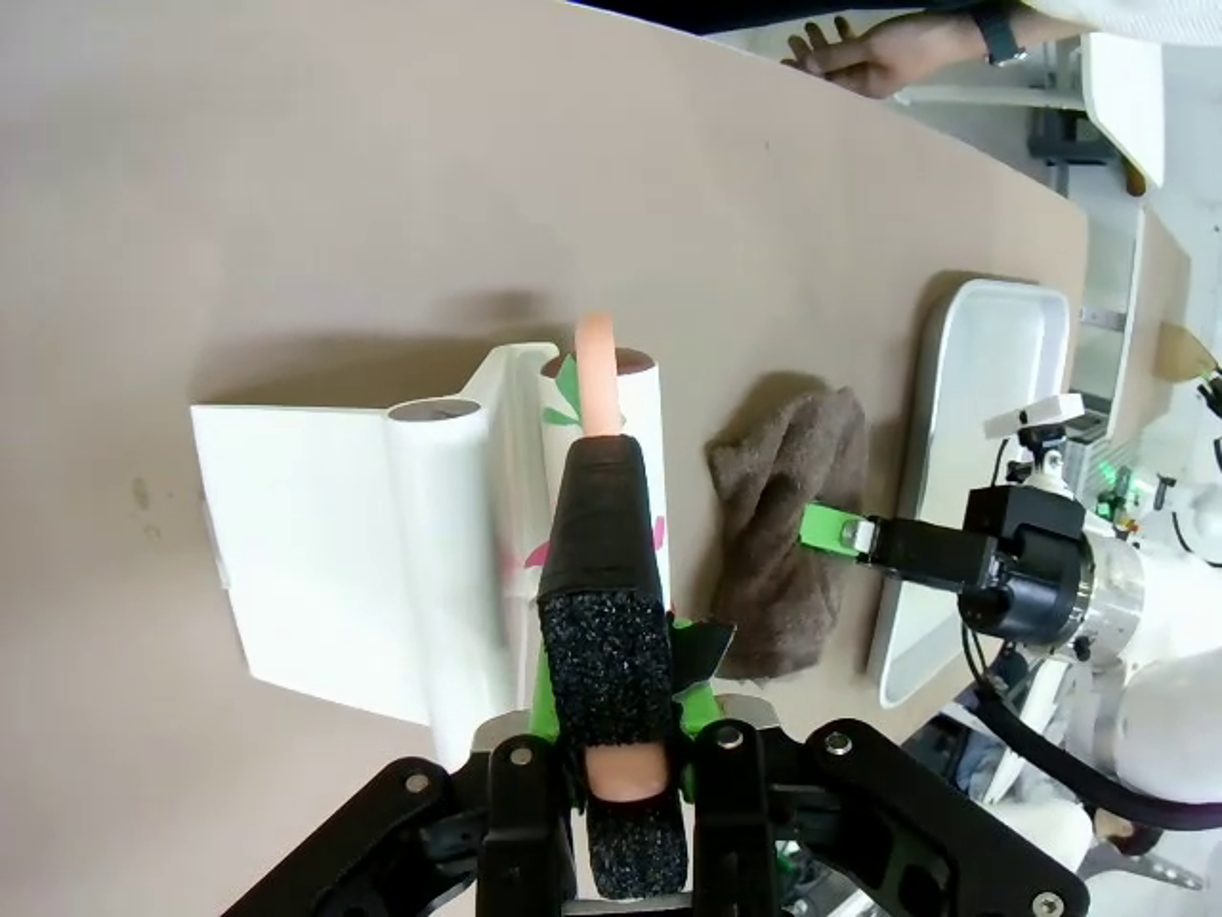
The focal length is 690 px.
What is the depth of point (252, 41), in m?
0.161
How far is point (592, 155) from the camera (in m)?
0.253
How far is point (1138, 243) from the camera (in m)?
1.291
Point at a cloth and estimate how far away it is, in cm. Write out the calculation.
Location: (778, 591)
Endpoints: (787, 402), (787, 673)
Apparent size = 673 − 402 = 271 px
Physical size ≈ 14.7 cm
Depth = focal length × physical size ÷ apparent size = 690 × 14.7 ÷ 271 = 37.4 cm
